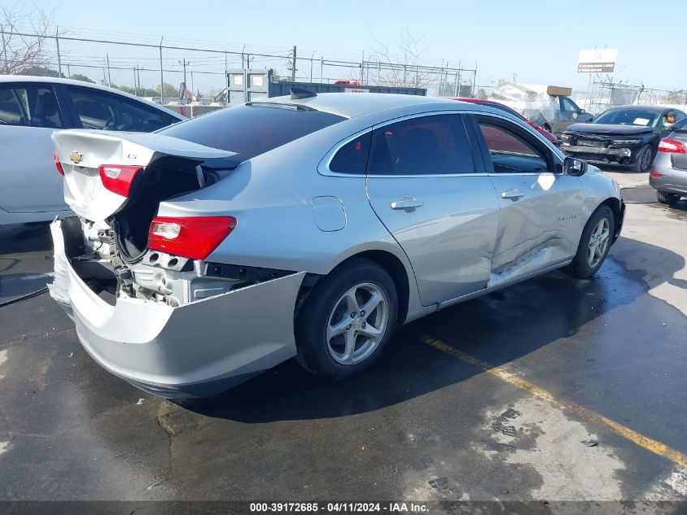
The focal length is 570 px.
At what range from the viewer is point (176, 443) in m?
2.94

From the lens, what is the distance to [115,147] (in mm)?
2823

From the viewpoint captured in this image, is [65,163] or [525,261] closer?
[65,163]

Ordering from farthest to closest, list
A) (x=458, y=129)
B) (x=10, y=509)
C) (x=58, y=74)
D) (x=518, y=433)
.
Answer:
(x=58, y=74) → (x=458, y=129) → (x=518, y=433) → (x=10, y=509)

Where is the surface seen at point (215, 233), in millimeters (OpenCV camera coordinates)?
(-604, -115, 2707)

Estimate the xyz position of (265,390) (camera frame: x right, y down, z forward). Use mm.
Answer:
(-466, 800, 3443)

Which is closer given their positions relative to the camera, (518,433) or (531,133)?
(518,433)

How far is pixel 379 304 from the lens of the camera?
140 inches

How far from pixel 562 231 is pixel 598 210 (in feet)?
2.15

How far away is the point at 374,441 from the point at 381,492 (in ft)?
1.28

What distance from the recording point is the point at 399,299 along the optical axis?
3731 millimetres

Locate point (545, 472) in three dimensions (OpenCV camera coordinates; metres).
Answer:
(0.98, 1.04, 2.79)

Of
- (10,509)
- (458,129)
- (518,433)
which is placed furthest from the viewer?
(458,129)

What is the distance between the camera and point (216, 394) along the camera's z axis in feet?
9.76

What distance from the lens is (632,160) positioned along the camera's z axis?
42.2ft

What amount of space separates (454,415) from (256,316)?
49.9 inches

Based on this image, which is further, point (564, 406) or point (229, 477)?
point (564, 406)

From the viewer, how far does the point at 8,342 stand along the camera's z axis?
4.01 meters

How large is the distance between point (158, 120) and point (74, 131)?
3642 millimetres

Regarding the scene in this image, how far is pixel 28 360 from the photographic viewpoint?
12.4 feet

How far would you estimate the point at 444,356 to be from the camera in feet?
12.9

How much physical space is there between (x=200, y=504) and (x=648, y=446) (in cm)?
228

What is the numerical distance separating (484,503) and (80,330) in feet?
7.59
